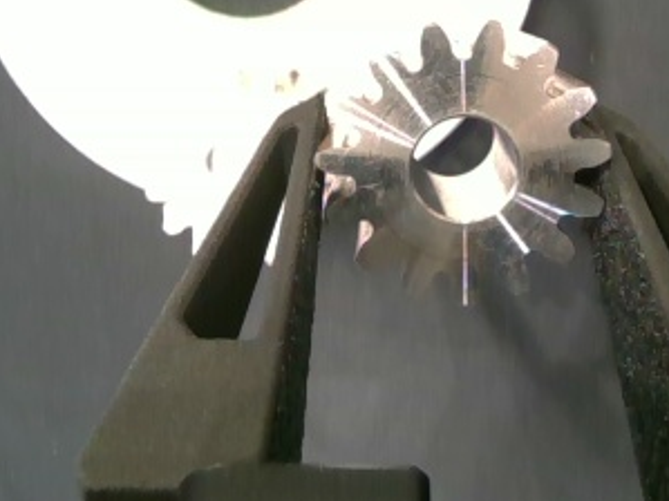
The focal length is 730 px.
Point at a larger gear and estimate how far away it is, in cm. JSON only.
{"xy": [457, 222], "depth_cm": 10.5}
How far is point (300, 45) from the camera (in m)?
0.169
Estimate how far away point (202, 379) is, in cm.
7.1
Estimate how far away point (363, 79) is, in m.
0.104
